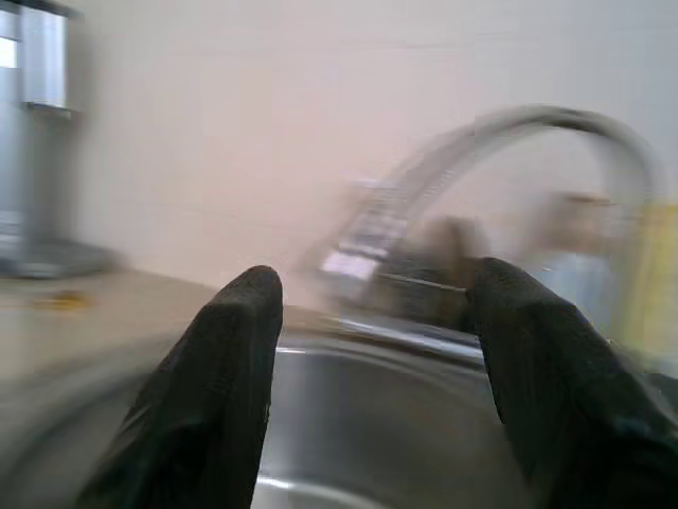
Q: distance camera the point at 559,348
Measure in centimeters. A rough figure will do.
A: Along the camera's viewing axis, the point at 559,348 is 6 centimeters out.
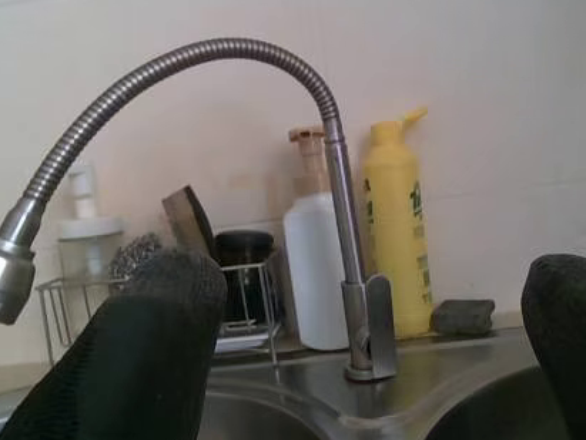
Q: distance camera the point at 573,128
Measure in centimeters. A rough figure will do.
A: Along the camera's viewing axis, the point at 573,128 is 52 centimeters out.
